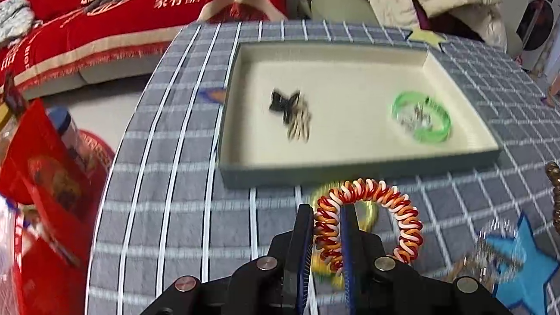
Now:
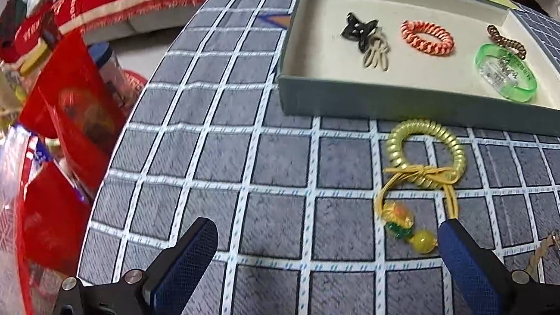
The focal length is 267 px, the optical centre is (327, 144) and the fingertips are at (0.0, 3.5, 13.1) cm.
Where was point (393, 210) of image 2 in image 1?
[316, 260]
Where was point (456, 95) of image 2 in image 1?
[365, 162]
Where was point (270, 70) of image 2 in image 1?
[212, 150]
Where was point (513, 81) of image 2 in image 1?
[427, 126]
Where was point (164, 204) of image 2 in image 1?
[147, 269]
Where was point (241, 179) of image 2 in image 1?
[201, 245]
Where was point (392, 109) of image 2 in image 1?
[312, 177]
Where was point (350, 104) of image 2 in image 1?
[277, 179]
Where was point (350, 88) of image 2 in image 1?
[274, 170]
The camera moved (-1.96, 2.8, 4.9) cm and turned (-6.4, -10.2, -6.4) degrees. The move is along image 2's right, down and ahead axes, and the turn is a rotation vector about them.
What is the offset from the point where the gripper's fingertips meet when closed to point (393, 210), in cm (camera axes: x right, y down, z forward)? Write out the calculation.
Same point in image 1: (316, 260)
Lens distortion: too large to triangulate
Depth ~ 14.1 cm
Right of the camera ~ 3.6 cm
Down from the camera ~ 3.7 cm
Offset = (right, down, depth) - fingertips = (3.6, 3.7, 14.1) - (0.0, 3.5, 13.1) = (3.6, 0.2, 1.0) cm
Between the fingers? maybe
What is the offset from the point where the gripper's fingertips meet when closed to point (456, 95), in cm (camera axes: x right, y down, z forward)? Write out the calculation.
Same point in image 1: (365, 162)
Lens distortion: too large to triangulate
Depth ~ 15.8 cm
Right of the camera ~ 8.4 cm
Down from the camera ~ -3.2 cm
Offset = (right, down, depth) - fingertips = (8.4, -3.2, 15.8) - (0.0, 3.5, 13.1) = (8.4, -6.7, 2.7) cm
Between the fingers? no
